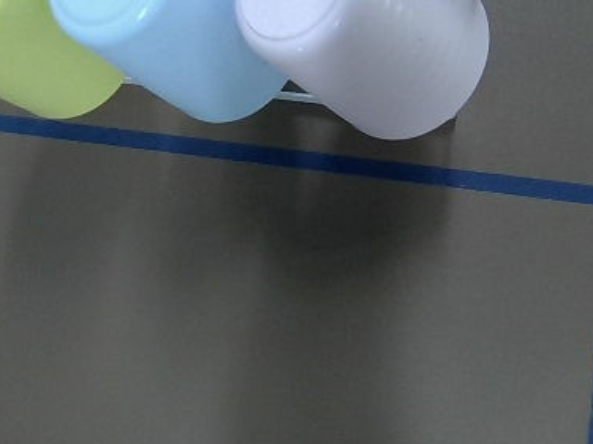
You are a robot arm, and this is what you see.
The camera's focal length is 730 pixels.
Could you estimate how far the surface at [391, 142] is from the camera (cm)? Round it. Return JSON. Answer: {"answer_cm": 39}
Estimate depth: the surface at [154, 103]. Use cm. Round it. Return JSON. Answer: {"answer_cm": 41}
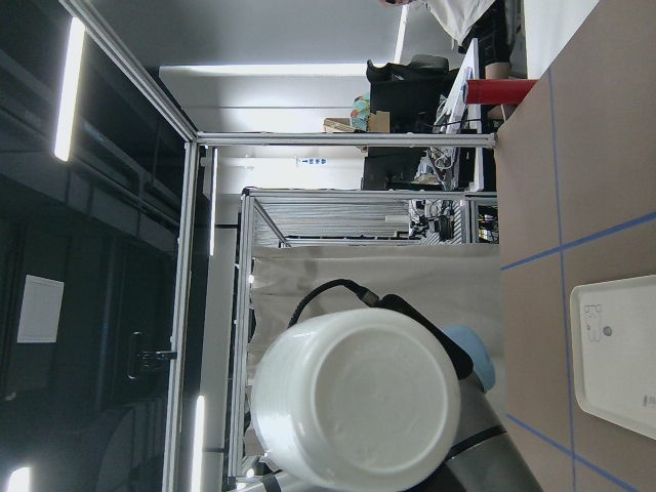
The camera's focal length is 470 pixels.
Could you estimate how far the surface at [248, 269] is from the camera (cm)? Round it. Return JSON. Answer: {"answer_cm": 200}
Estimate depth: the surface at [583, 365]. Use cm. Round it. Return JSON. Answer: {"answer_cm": 86}
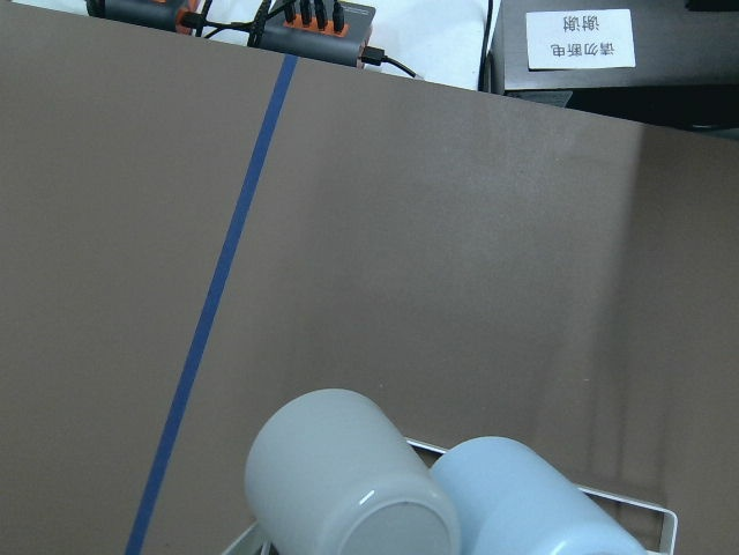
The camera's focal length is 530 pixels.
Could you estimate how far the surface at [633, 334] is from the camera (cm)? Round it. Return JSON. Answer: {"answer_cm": 34}
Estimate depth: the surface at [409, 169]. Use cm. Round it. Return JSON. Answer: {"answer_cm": 37}
